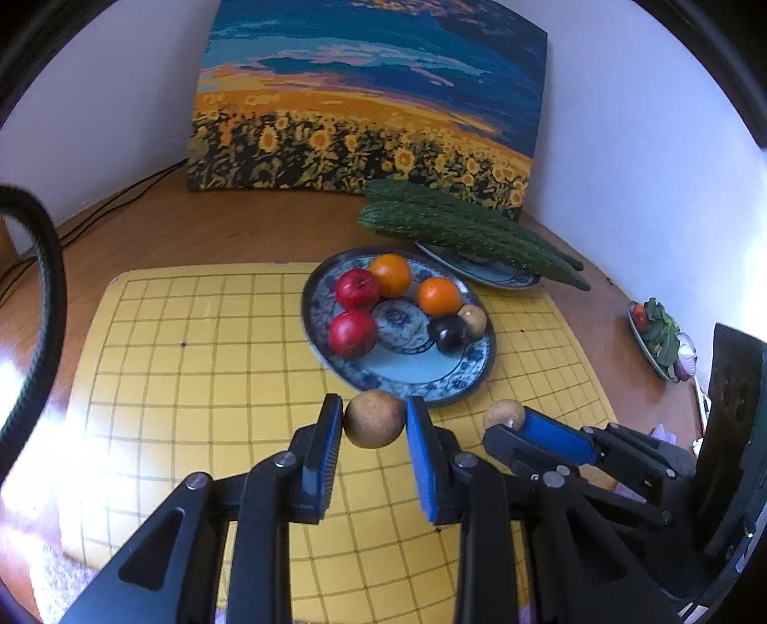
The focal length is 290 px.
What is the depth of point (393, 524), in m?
0.13
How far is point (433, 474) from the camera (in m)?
0.07
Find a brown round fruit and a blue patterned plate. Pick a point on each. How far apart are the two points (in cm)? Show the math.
Brown round fruit: at (374, 419), depth ≈ 11.3 cm
Blue patterned plate: at (406, 365), depth ≈ 19.8 cm
Offset in the image plane ≈ 2.5 cm
Depth offset = 19.8 − 11.3 = 8.5 cm
Distance = √(offset in the image plane² + depth offset²) = √(2.5² + 8.5²) = 8.9 cm
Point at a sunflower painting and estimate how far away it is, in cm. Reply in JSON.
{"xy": [318, 94], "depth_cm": 26.7}
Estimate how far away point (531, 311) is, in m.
0.28
